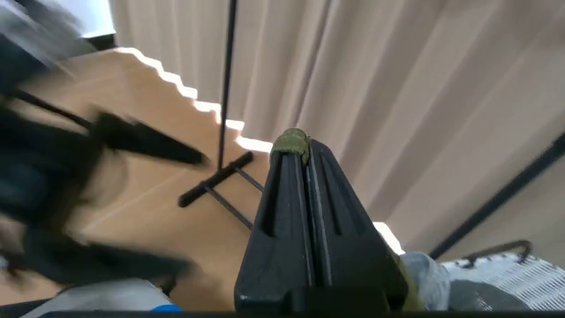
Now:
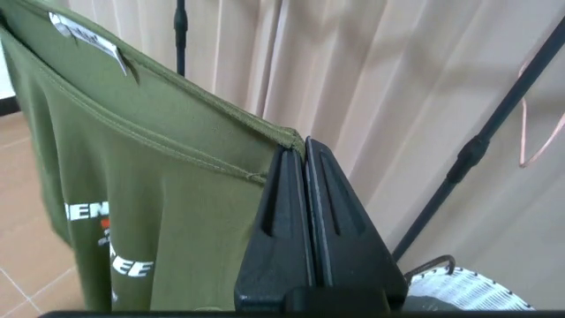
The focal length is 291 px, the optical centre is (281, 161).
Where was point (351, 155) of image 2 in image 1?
[411, 122]
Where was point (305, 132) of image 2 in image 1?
[360, 92]
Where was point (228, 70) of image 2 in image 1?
[281, 18]
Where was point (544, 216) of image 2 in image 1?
out of view
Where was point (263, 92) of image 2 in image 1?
[318, 45]
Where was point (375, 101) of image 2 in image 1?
[451, 57]
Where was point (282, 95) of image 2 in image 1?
[339, 49]
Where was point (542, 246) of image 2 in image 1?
out of view
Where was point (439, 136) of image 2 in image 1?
[528, 102]
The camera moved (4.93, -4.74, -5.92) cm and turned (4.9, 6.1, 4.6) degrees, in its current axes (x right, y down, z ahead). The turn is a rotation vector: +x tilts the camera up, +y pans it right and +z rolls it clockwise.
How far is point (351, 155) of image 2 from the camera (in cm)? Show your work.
In image 1: (411, 122)
Lens distortion: small
Without the rotation = (411, 122) rotated by (-4.9, -6.1, -4.6) degrees = (372, 140)
Parallax in x = 372 - 351 = 21 px
Pixels from centre = 372 - 281 = 91 px
Depth = (focal length × move right - pixels from centre × move ahead) / parallax = (291 × 4.93 - 91 × (-5.92)) / 21 = (1434.63 - (-538.72)) / 21 = 1973.35 / 21 = 94.0 cm
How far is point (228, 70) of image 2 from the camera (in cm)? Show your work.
In image 1: (281, 18)
Lens distortion: small
Without the rotation = (281, 18) rotated by (-4.9, -6.1, -4.6) degrees = (240, 48)
Parallax in y = 48 - 70 = -22 px
Pixels from centre = 48 - 161 = -113 px
Depth = (focal length × move down - pixels from centre × move ahead) / parallax = (291 × (-4.74) - (-113) × (-5.92)) / (-22) = (-1379.34 - 668.96) / (-22) = -2048.3 / (-22) = 93.1 cm
